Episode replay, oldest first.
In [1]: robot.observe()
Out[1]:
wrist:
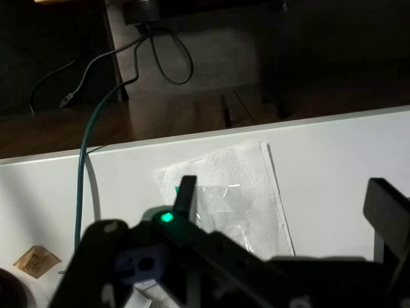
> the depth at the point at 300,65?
51.5 inches
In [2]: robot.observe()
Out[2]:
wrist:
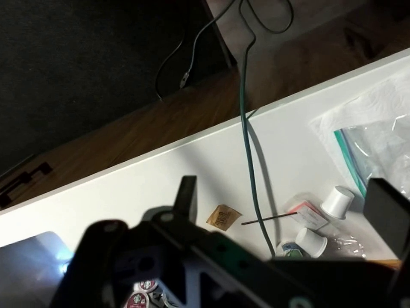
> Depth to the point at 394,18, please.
29.0 inches
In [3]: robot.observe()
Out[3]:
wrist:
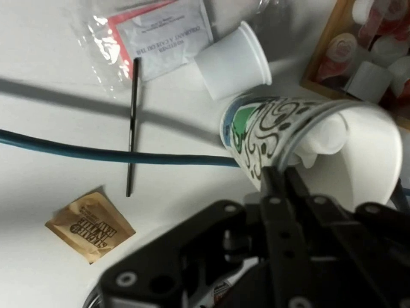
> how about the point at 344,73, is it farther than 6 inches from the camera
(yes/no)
Yes
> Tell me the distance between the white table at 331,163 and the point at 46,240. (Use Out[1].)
19.7 inches
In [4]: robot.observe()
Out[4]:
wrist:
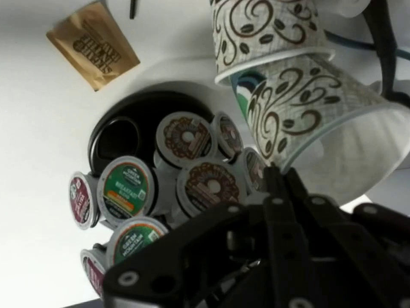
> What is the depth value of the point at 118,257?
7.7 inches
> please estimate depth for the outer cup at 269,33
7.4 inches
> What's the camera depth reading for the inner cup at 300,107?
6.3 inches
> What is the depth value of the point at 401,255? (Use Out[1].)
4.9 inches
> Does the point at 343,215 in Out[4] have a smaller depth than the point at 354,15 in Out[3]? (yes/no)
Yes
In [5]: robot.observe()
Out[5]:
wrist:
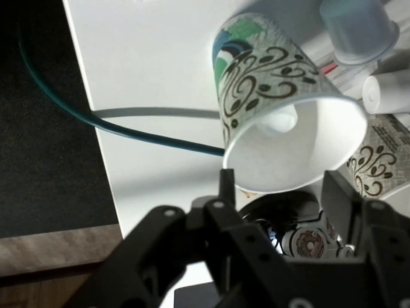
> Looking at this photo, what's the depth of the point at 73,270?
90.5 inches
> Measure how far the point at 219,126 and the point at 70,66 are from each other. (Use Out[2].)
48.0 inches
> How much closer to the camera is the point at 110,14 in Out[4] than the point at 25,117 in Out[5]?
43.1 inches
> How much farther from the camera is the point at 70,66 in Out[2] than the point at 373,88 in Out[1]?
31.5 inches
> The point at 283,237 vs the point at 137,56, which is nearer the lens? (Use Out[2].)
The point at 283,237
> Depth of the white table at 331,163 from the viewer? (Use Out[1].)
20.0 inches
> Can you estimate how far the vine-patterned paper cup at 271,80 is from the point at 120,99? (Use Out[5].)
6.1 inches
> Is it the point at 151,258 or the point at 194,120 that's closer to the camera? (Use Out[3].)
The point at 151,258
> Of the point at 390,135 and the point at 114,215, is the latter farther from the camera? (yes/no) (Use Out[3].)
Yes
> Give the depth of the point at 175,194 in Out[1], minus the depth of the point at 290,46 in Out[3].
10.2 inches
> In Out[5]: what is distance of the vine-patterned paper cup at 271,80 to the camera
6.3 inches
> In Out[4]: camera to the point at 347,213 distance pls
4.9 inches
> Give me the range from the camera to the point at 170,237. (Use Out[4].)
4.0 inches
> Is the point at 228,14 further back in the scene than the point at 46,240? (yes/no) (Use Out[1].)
Yes
